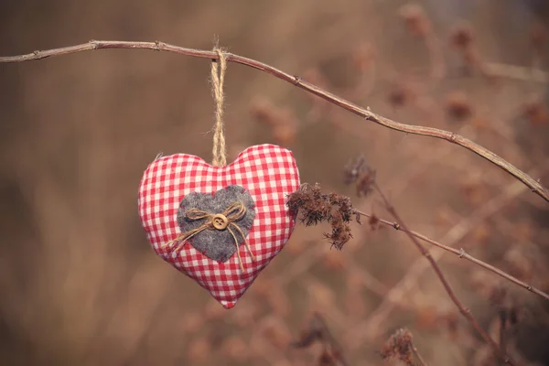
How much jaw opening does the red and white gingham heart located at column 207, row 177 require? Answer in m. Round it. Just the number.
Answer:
0.10
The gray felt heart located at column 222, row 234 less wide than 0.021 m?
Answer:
No.
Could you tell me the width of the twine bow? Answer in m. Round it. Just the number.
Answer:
0.05
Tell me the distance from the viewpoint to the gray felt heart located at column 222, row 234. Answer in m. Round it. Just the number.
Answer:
0.48
